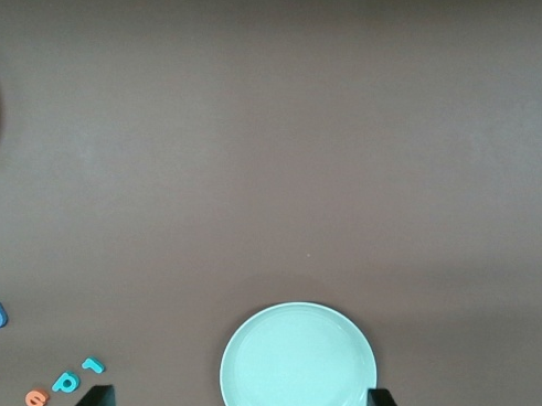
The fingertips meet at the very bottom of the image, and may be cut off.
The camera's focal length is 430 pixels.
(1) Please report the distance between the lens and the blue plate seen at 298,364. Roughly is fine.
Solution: 0.56 metres
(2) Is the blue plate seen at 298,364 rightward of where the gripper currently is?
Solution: Yes
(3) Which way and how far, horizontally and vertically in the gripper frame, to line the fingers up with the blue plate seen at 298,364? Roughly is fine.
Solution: Right by 0.05 metres and down by 0.15 metres
